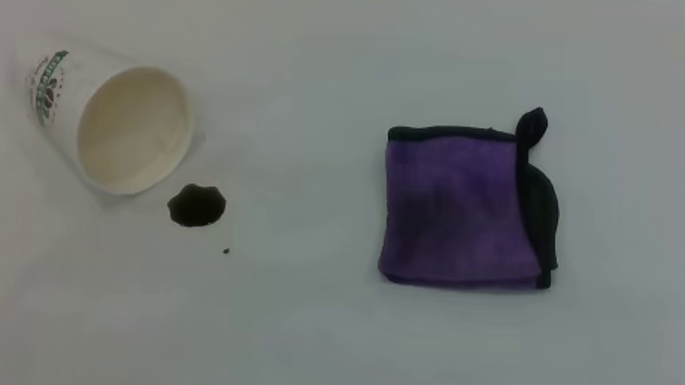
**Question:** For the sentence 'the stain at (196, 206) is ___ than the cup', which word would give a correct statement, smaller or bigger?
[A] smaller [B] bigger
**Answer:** A

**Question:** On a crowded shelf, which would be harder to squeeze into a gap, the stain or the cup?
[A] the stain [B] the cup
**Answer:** B

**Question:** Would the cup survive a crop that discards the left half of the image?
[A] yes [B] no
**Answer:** B

